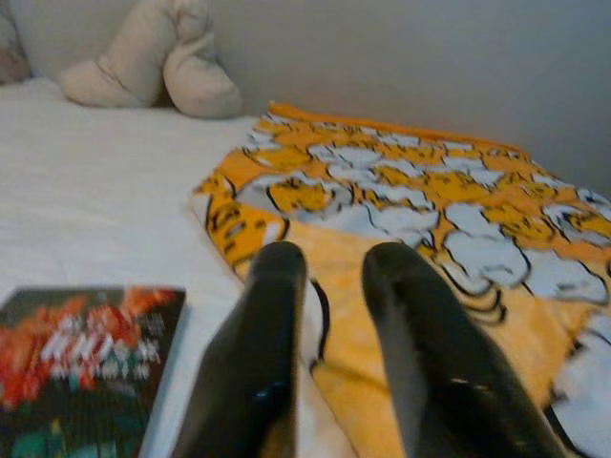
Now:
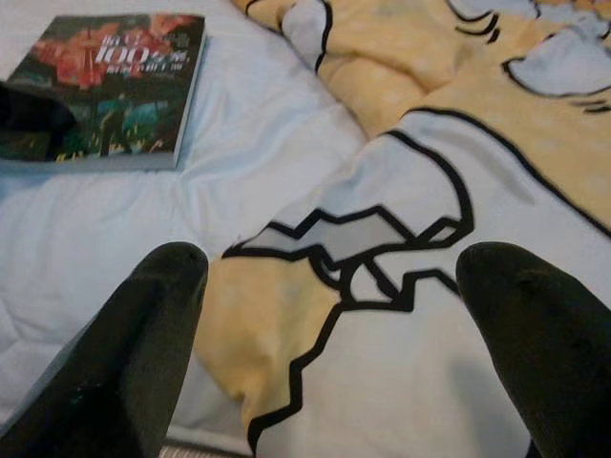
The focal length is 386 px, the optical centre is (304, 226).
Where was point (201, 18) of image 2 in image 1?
[182, 293]
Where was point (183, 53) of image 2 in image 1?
[153, 346]
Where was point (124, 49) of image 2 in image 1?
[82, 336]
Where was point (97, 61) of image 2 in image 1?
[44, 357]
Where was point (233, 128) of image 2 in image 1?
out of view
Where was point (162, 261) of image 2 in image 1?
on the gripper
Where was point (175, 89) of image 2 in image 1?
[131, 417]
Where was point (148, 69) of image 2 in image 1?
[105, 373]
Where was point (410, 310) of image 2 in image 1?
out of view
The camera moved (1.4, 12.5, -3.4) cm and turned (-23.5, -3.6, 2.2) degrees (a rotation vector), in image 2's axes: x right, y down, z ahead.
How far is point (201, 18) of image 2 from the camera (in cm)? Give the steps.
Same point in image 1: (182, 293)
Lens distortion: small
Corrected for the turn = (182, 293) rotated by (23.5, 3.6, -2.2) degrees = (207, 137)
Parallax in y = 137 - 18 = 119 px
Pixels from centre = 137 - 226 = -89 px
Depth = (focal length * move down - pixels from centre * move ahead) / parallax = (386 * 12.5 - (-89) * (-3.4)) / 119 = (4825 - 302.6) / 119 = 4522.4 / 119 = 38.0 cm
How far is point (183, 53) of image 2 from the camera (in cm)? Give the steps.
Same point in image 1: (153, 346)
Lens distortion: small
Corrected for the turn = (153, 346) rotated by (23.5, 3.6, -2.2) degrees = (188, 188)
Parallax in y = 188 - 53 = 135 px
Pixels from centre = 188 - 226 = -38 px
Depth = (focal length * move down - pixels from centre * move ahead) / parallax = (386 * 12.5 - (-38) * (-3.4)) / 135 = (4825 - 129.2) / 135 = 4695.8 / 135 = 34.8 cm
